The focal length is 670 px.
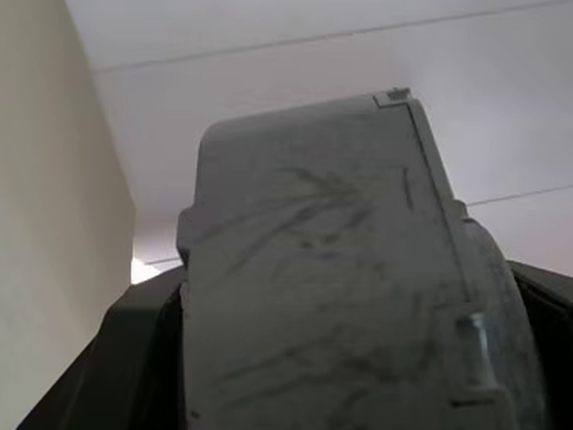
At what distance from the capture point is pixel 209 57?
0.80m

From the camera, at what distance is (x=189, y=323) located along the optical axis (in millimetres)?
74

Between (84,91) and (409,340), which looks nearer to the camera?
(409,340)

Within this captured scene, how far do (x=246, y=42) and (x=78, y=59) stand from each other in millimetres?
209

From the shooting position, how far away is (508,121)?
862 millimetres

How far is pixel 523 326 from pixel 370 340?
0.02 m

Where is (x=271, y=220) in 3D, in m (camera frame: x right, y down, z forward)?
(-0.002, 0.001, 0.083)

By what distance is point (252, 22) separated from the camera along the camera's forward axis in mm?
768

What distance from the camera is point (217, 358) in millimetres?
70

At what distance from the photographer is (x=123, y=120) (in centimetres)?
85.0

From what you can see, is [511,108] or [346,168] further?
[511,108]

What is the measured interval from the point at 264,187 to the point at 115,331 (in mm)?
27

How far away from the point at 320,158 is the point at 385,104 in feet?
0.05

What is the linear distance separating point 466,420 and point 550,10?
0.84 m

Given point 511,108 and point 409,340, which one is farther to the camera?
point 511,108

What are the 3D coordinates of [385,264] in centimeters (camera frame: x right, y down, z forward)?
(1.1, 0.6, 7.6)

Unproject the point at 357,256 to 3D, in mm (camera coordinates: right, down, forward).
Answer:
(8, 5, 77)

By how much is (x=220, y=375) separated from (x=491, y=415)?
2.7 cm

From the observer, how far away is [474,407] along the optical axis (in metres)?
0.07

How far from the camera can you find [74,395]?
6.7 centimetres

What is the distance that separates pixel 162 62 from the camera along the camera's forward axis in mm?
800
